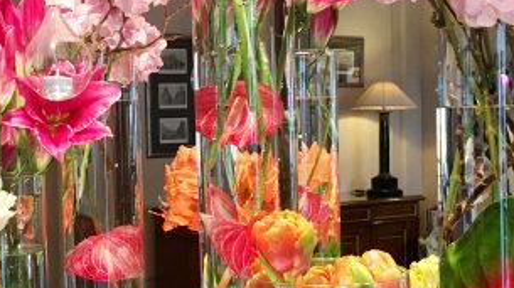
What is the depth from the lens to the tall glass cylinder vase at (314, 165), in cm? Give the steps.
Edge pixels: (312, 48), (318, 254)
Physical size across the view ≈ 21.1 cm
Size in the image = √((318 − 312)² + (254 − 48)²) = 206 px
Focal length ≈ 940 px
Depth = focal length × physical size ÷ size in the image = 940 × 21.1 ÷ 206 = 96.3 cm
